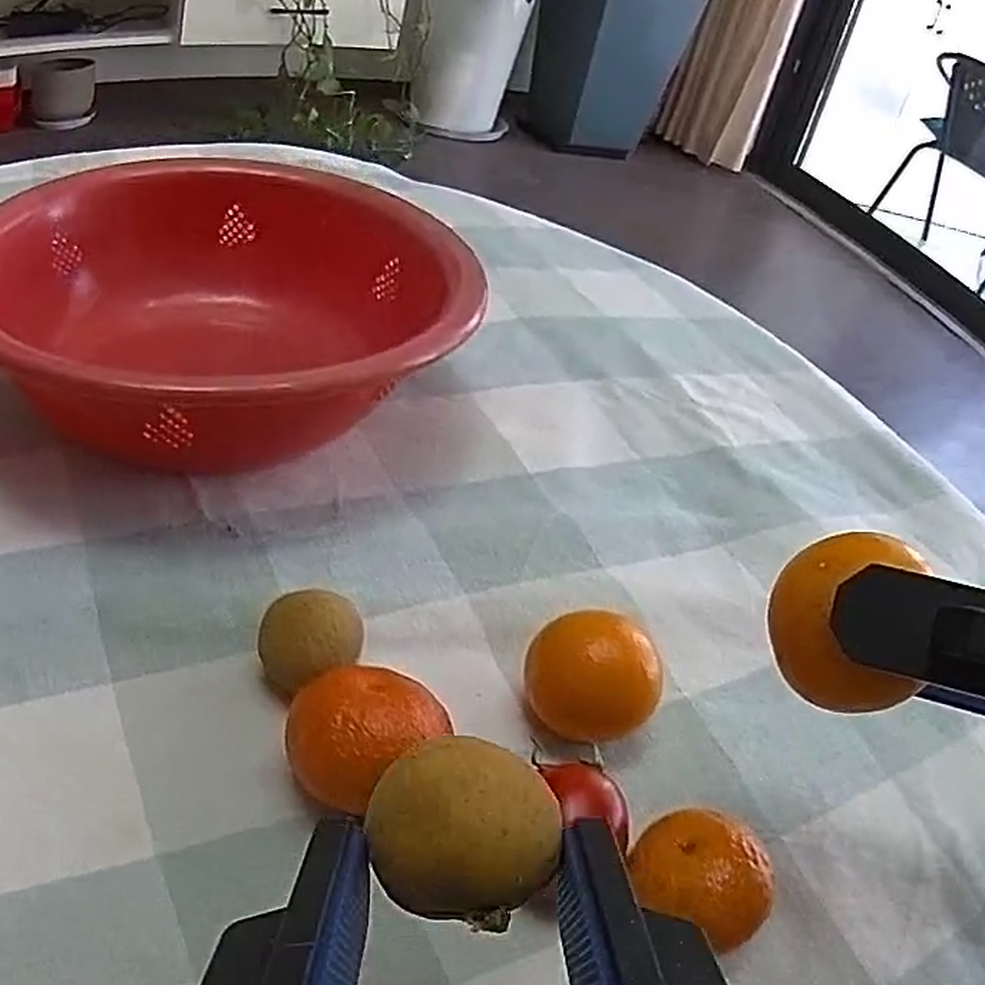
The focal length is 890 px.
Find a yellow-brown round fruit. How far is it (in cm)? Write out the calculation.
Position in the image: (463, 828)
Opposite edges: (366, 818), (560, 840)
Span in pixels = √((560 - 366)² + (840 - 818)²) = 195 px
Real span ≈ 2.7 cm
Distance from the camera = focal length · real span / span in pixels = 890 · 2.7 / 195 = 12.3 cm
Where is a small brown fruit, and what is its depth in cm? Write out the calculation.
Position in the image: (310, 637)
Opposite edges: (259, 663), (356, 607)
Span in pixels = √((356 - 259)² + (663 - 607)²) = 112 px
Real span ≈ 2.9 cm
Distance from the camera = focal length · real span / span in pixels = 890 · 2.9 / 112 = 23.0 cm
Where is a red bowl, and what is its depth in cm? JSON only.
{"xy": [202, 276], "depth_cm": 35.7}
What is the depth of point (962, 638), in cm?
13.8
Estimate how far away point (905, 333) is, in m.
1.887
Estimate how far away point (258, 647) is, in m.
0.243
